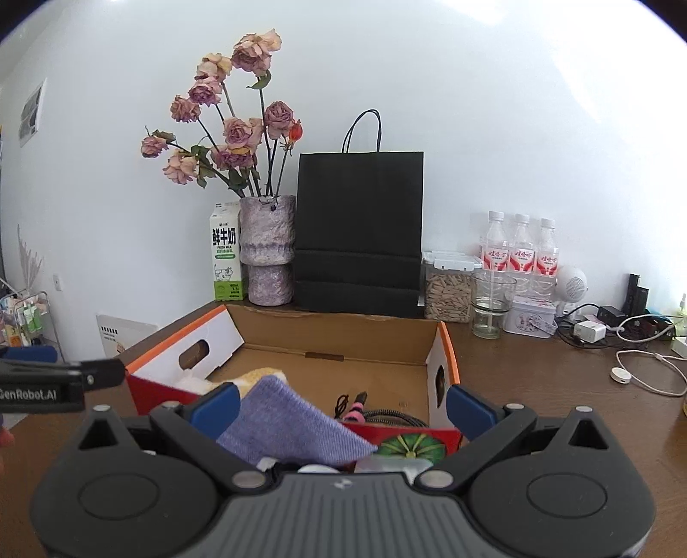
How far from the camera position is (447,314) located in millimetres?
608

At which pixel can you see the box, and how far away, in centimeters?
(344,330), 45.1 centimeters

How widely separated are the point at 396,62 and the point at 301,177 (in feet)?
1.182

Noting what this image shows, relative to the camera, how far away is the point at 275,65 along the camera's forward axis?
0.614 meters

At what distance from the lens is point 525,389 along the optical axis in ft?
1.225

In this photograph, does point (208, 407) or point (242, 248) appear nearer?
point (208, 407)

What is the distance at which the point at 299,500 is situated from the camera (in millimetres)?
50

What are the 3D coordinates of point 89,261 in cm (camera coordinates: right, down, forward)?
(-103.2, -19.6, 97.3)

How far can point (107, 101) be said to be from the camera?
740 mm

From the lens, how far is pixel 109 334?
3.433ft

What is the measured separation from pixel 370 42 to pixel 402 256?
20.76 inches

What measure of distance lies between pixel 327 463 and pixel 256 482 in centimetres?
20.1

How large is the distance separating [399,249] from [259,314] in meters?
0.283

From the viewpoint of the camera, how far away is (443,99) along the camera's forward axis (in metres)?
0.563

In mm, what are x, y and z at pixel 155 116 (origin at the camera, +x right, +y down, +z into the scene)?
(-590, -601, 726)

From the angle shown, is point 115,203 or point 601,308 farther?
point 115,203

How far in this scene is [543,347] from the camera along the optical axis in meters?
0.493

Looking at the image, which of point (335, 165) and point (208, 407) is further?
point (335, 165)
